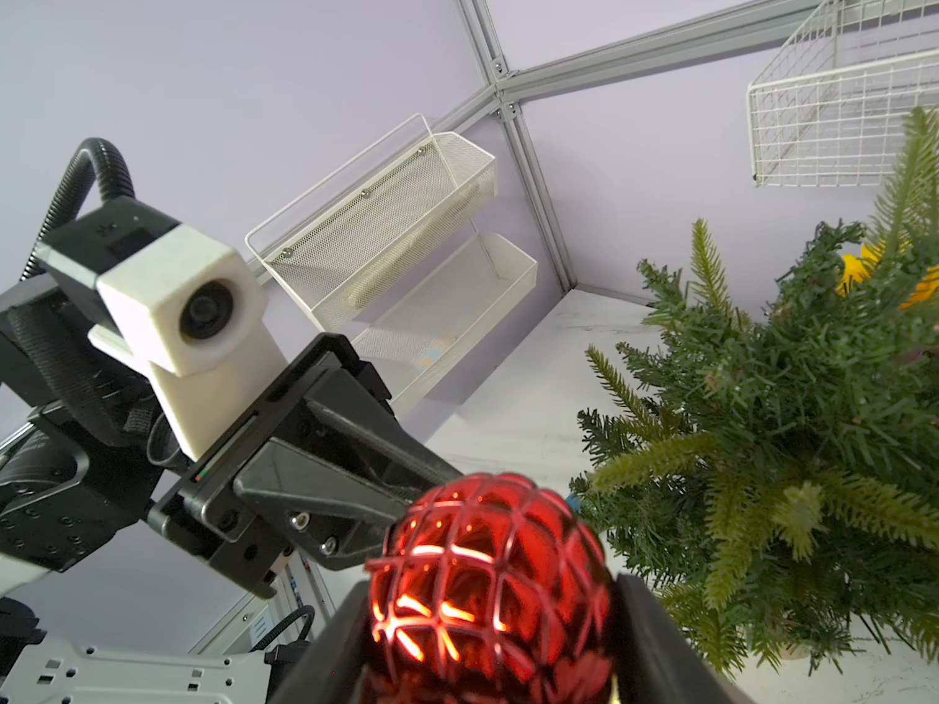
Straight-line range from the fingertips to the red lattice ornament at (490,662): 1 inch.
